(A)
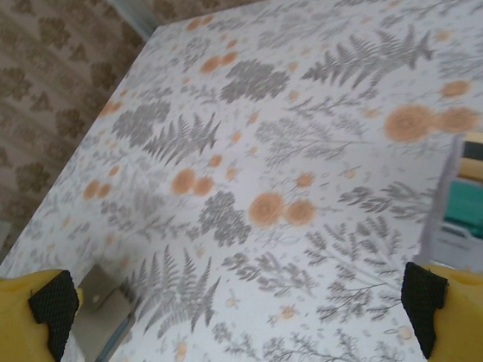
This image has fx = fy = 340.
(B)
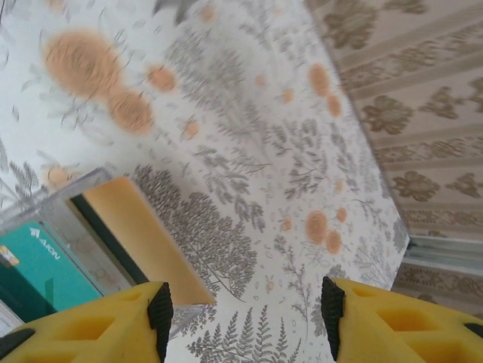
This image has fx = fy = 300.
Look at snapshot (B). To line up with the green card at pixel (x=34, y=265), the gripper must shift left.
